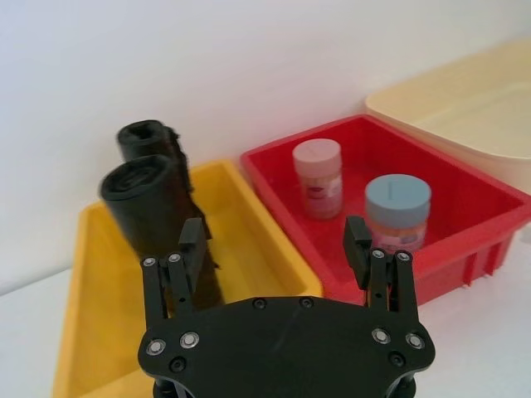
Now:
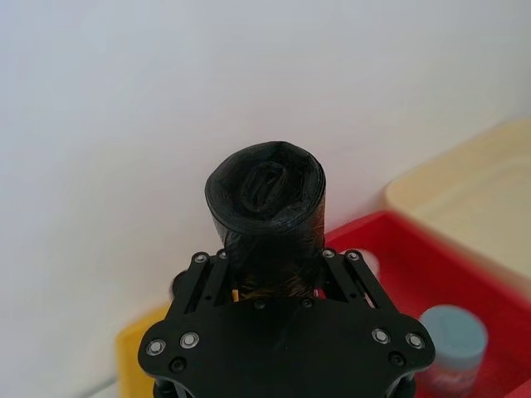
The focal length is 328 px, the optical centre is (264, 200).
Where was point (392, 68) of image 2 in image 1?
out of view
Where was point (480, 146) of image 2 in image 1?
[475, 67]
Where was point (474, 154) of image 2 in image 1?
[467, 76]
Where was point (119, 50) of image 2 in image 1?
out of view
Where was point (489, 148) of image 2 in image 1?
[485, 70]
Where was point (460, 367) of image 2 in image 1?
[401, 223]
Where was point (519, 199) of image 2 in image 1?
[510, 120]
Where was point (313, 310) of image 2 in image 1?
on the gripper
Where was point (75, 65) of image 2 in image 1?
out of view
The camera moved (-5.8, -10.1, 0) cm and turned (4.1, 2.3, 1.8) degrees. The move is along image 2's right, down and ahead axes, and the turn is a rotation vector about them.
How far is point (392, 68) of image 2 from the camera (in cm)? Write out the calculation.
In image 1: out of view, so can't triangulate
Depth by eye ≈ 42.2 cm
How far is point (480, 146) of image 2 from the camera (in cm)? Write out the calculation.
In image 1: (475, 67)
Lens distortion: small
With the camera's turn undone = (475, 67) rotated by (-4.1, -2.3, -1.8) degrees = (448, 90)
Parallax in y = 90 − 146 = -56 px
Pixels from centre = 90 − 200 = -110 px
Depth = (focal length × move down − pixels from centre × move ahead) ÷ parallax = (328 × (-10.1) − (-110) × 0) ÷ (-56) = (-3312.8 − 0) ÷ (-56) = -3312.8 ÷ (-56) = 59.2 cm
